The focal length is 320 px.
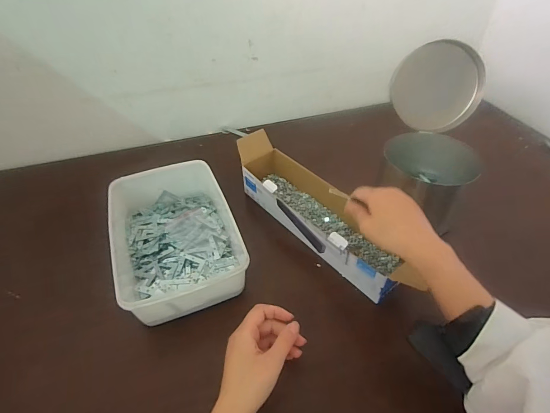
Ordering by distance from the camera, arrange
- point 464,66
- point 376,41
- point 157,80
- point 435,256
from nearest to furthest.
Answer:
point 435,256 < point 464,66 < point 157,80 < point 376,41

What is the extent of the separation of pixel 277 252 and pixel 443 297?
10.79 inches

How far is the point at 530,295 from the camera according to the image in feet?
2.10

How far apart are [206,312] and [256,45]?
1.952 ft

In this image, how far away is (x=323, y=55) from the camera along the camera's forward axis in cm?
82.4

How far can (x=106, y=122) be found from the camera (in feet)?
2.48

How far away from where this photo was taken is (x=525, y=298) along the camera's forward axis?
0.65m

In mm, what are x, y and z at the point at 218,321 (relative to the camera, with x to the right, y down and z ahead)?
(-89, 180, 509)

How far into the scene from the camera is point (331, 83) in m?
0.88

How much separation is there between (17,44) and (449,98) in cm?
82.5

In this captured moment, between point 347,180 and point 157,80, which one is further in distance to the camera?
point 347,180

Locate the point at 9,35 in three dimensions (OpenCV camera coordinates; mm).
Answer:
(-506, -327, 619)

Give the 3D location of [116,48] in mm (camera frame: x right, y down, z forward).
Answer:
(-330, -330, 677)

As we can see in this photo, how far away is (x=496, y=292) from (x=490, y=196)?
0.664ft

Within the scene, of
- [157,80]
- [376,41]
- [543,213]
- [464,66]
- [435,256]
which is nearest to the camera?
[435,256]

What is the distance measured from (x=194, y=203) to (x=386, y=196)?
35.6cm

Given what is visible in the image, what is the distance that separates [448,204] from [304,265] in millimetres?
262

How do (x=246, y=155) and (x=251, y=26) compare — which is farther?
(x=251, y=26)

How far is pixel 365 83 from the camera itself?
2.967 ft

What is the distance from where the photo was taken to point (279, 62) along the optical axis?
0.80 m

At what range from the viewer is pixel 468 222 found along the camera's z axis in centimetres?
73.1

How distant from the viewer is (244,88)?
807 mm

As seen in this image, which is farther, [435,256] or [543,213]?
[543,213]
